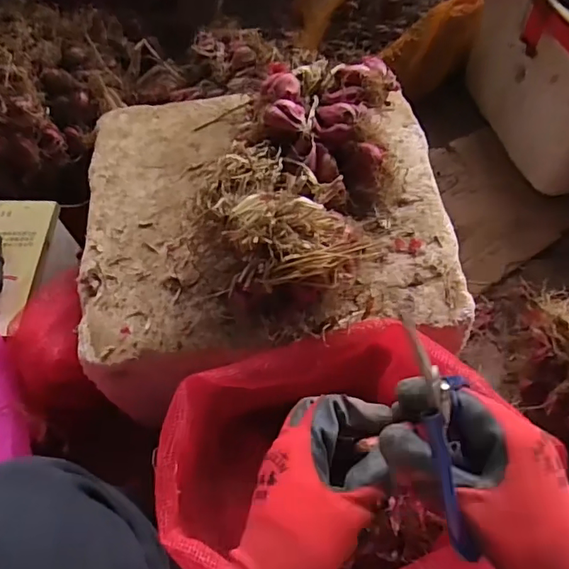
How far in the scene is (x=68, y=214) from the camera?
87.9 cm

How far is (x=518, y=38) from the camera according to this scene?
94.0 centimetres

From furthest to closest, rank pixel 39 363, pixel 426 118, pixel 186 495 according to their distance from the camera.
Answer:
pixel 426 118 > pixel 39 363 > pixel 186 495

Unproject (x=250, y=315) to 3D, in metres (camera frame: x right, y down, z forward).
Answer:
(-0.035, 0.032, 0.523)

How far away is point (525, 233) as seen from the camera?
37.66 inches

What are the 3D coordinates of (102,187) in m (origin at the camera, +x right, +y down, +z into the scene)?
(-0.238, -0.127, 0.651)

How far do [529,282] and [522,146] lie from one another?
0.931 feet

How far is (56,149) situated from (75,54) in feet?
0.734

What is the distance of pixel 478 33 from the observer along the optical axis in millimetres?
1072

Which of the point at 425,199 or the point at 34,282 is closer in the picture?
the point at 425,199

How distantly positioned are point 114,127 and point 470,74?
84.0cm

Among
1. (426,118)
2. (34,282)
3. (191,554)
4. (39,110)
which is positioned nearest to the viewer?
(191,554)

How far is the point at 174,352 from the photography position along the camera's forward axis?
1.788 ft

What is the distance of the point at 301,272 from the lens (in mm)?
471

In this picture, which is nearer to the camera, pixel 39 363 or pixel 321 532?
pixel 321 532

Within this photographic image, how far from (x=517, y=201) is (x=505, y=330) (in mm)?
281

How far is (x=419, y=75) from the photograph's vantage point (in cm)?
112.2

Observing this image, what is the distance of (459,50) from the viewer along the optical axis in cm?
110.0

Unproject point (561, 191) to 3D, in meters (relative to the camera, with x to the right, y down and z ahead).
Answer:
(0.535, -0.179, 0.965)

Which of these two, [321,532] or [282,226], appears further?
[282,226]

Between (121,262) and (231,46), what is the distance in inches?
21.08

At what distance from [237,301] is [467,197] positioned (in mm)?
654

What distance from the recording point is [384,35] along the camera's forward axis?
114.1 cm
